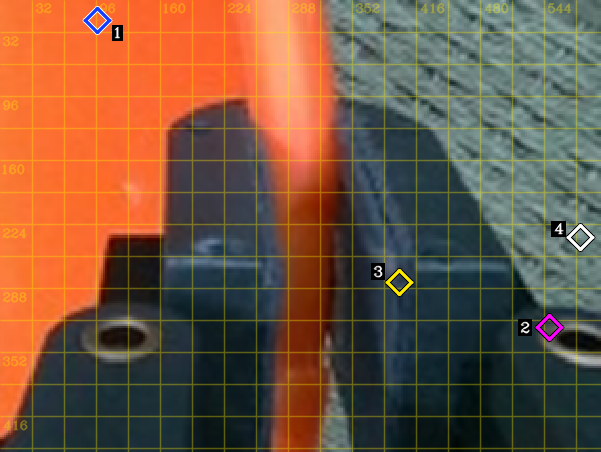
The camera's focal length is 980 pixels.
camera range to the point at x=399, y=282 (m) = 0.077
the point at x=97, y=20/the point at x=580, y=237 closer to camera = point at x=97, y=20
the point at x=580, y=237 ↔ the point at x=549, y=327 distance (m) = 0.218
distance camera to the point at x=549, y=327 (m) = 0.076
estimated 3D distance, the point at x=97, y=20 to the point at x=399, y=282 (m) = 0.130
